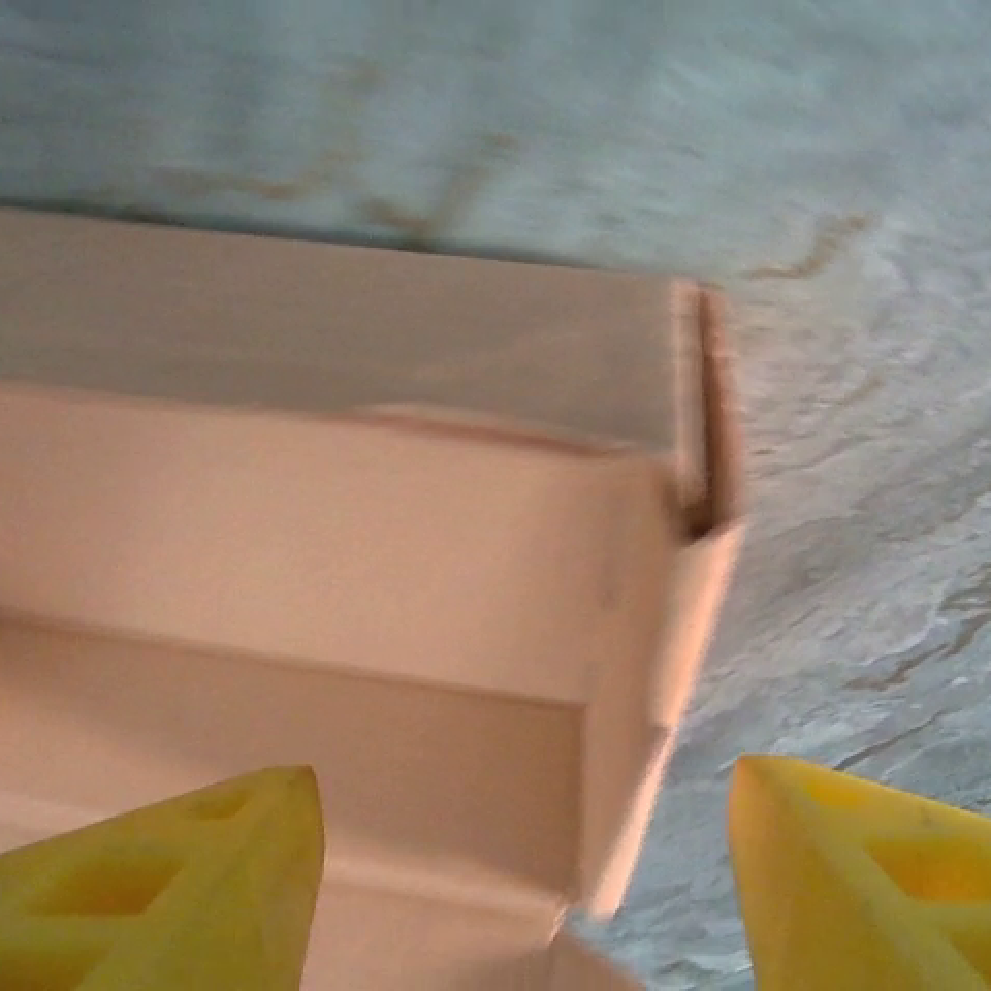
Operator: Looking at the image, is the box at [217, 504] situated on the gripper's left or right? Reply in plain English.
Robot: The lateral correction needed for the box is to the left.
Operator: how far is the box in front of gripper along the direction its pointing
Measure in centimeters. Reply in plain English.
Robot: The axial distance from the jaws to the box is 6 centimetres.
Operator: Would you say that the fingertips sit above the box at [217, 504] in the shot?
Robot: No.
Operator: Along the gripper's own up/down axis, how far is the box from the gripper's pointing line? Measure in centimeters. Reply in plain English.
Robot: In the tool frame, the up-or-down offset from the tool line to the box is 1 centimetre up.
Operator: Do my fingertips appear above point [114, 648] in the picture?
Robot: No.
